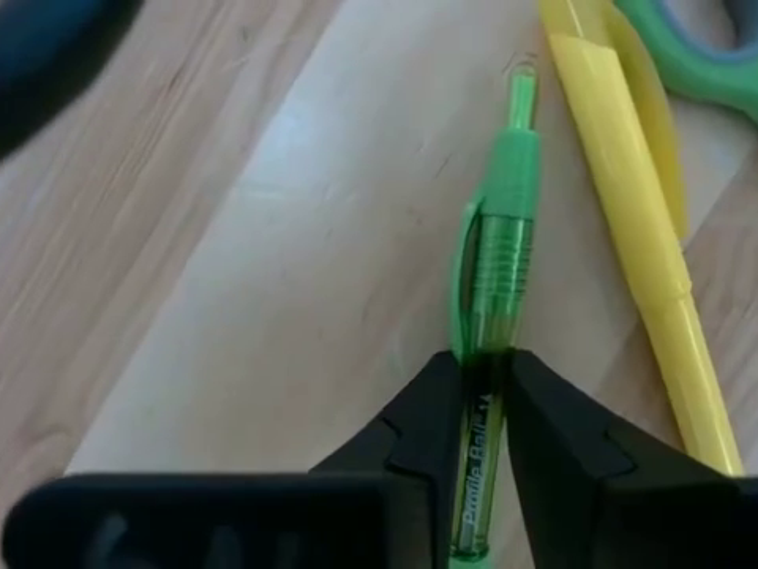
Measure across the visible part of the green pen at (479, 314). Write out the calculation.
Real size ≈ 1.2 cm
Opposite edges: (451, 310), (516, 320)
Size in pixels = √((516 - 451)² + (320 - 310)²) = 66 px
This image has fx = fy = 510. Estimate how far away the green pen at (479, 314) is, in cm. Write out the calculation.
Distance from the camera = focal length · real size / size in pixels = 510 · 1.2 / 66 = 9.3 cm
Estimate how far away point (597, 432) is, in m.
0.070
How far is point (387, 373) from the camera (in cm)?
9.5
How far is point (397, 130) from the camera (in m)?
0.088
